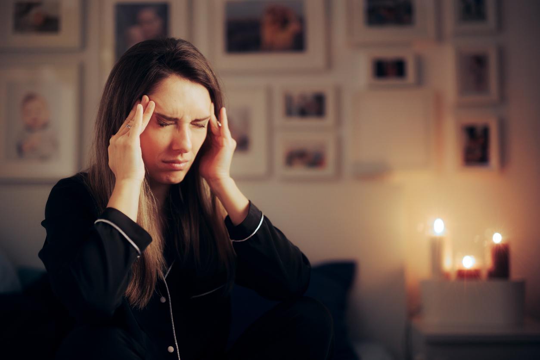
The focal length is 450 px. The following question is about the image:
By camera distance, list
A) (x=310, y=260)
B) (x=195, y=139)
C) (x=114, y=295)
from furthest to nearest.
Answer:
1. (x=310, y=260)
2. (x=195, y=139)
3. (x=114, y=295)

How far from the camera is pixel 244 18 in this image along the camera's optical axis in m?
2.38

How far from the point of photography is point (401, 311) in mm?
2225

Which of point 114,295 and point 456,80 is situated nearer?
point 114,295

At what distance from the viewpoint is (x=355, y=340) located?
223cm

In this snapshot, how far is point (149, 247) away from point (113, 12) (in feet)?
5.35

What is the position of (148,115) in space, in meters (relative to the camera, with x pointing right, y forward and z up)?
(-0.32, 1.18, 0.17)

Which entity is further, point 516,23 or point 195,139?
point 516,23

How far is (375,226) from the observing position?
226cm

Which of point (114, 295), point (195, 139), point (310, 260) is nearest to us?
point (114, 295)

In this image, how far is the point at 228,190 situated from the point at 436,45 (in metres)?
1.62

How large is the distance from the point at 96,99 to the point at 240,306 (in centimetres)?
133

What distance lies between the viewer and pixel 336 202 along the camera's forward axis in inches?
90.3

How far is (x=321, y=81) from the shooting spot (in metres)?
2.35

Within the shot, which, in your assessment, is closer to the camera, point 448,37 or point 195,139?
point 195,139

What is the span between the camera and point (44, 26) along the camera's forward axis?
2381 mm

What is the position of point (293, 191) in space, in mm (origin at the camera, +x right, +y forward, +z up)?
(123, 2311, -59)

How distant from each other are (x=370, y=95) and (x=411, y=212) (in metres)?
0.64

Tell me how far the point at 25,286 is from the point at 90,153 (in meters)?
1.02

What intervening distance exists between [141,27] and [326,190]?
4.27 feet

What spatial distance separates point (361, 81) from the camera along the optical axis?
91.4 inches

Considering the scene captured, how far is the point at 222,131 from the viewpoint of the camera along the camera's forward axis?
139cm

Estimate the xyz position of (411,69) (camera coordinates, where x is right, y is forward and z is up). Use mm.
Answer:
(724, 2307, 570)
